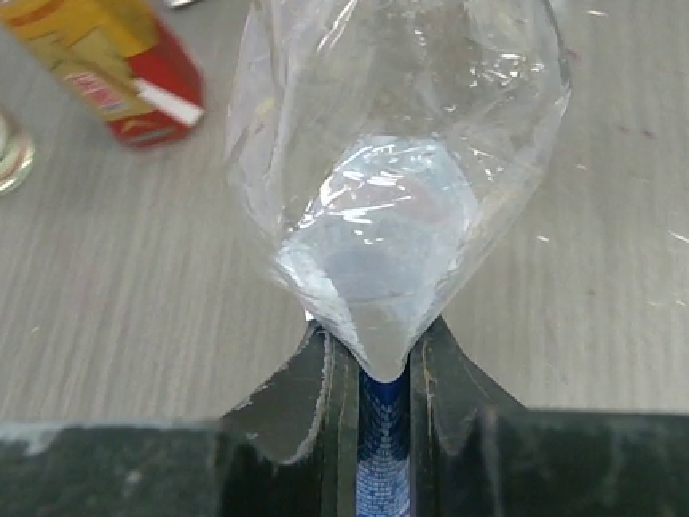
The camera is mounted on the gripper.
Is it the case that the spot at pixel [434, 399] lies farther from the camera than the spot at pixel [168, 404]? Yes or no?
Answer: No.
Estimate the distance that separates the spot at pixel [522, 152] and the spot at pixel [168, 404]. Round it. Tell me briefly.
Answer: Roughly 31 centimetres.
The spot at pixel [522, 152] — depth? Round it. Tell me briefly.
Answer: Around 10 centimetres.
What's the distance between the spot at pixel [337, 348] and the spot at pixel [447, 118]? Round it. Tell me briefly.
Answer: 4 centimetres or so.
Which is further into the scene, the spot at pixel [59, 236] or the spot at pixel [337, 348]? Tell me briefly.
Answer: The spot at pixel [59, 236] is deeper.
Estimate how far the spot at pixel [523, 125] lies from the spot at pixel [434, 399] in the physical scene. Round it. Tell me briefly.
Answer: That's roughly 5 centimetres.
